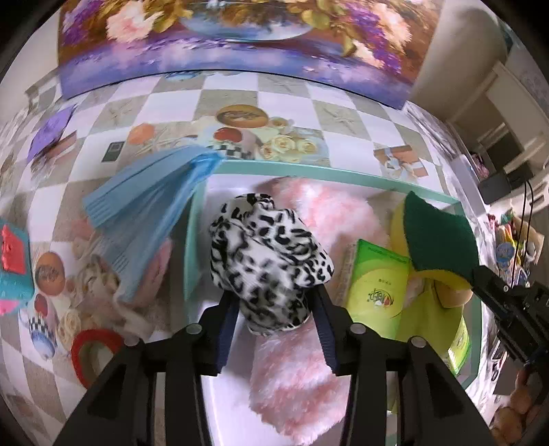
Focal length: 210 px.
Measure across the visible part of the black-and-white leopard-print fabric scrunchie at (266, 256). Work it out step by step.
Actual size ≈ 8.0 cm
Opposite edges: (222, 206), (308, 317)
Size in pixels = √((308 − 222)² + (317 − 206)²) = 140 px
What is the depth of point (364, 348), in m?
0.064
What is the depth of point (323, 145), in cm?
19.3
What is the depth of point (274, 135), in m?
0.185
